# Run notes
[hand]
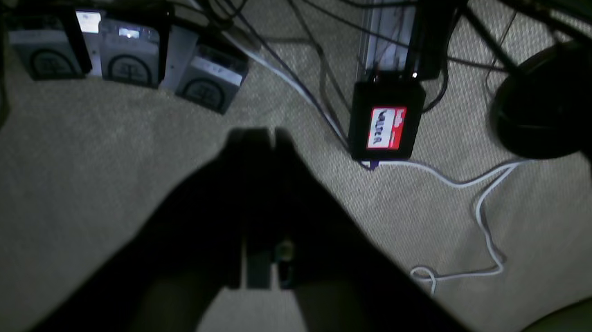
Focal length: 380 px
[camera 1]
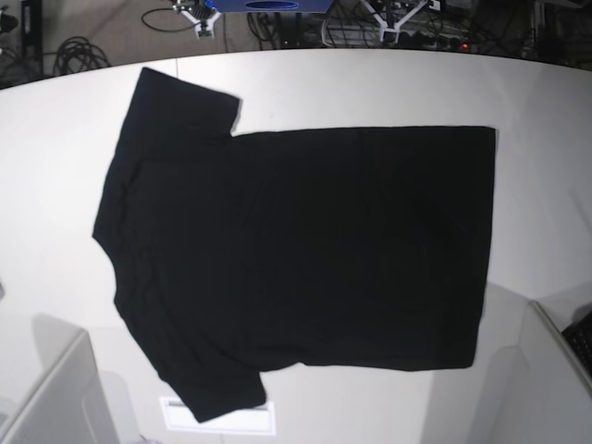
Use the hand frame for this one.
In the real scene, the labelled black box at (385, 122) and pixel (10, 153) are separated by 68.4 centimeters, point to point.
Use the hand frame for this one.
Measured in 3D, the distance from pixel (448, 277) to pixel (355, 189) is 42.9 centimeters.
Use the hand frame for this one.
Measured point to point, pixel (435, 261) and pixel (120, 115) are 81.4 centimeters apart.
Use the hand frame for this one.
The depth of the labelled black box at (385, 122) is 59.4 centimeters.
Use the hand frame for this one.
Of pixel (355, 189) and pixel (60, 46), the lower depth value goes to pixel (60, 46).
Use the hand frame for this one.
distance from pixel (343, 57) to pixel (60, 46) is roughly 43.5 centimeters
